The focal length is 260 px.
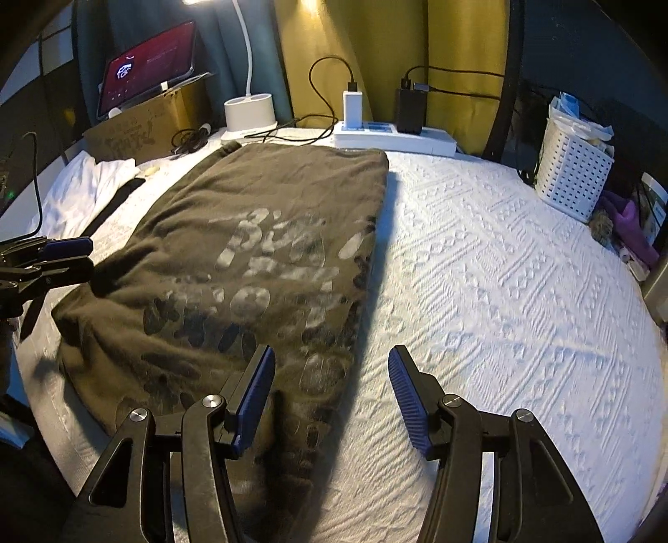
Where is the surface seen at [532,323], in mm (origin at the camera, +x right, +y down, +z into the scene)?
(152, 28, 151)

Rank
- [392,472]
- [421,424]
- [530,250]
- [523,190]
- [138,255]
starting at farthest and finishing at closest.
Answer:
[523,190]
[530,250]
[138,255]
[392,472]
[421,424]

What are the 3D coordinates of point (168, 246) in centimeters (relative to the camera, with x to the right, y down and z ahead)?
(-13.9, -3.3, 18.5)

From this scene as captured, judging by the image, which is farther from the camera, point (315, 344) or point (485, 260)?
point (485, 260)

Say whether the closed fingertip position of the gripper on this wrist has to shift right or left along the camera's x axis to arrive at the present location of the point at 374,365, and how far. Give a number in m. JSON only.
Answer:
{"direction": "right", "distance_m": 0.023}

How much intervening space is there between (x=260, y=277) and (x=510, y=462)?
0.552ft

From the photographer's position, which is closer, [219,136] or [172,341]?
[172,341]

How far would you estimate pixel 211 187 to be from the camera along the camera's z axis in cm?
22.8

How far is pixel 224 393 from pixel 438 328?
0.13m

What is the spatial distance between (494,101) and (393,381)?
40.0cm

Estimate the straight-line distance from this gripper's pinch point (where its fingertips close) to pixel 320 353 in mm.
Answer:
13

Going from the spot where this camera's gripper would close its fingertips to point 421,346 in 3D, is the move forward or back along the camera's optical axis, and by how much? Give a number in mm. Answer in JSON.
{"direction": "forward", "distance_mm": 20}

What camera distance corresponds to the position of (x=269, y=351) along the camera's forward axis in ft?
0.37

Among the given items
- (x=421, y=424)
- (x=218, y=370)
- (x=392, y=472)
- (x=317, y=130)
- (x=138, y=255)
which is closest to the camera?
(x=421, y=424)

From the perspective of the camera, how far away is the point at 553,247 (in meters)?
0.20

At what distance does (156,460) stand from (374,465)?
101 millimetres

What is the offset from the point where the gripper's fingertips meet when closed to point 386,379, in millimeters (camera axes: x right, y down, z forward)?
(29, 17, 8)

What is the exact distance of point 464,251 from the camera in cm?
20.0

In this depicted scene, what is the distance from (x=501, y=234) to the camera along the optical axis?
0.701 ft

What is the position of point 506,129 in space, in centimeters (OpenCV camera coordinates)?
(26.9, -24.2, 27.8)

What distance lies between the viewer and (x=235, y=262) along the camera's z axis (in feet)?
0.58

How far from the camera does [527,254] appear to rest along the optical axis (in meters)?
0.20

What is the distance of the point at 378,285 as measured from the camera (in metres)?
0.18

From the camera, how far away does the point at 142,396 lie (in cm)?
11.7

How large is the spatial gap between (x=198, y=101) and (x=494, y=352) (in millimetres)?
623

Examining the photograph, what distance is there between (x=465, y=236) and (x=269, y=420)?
213mm

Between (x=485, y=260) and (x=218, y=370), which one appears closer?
(x=218, y=370)
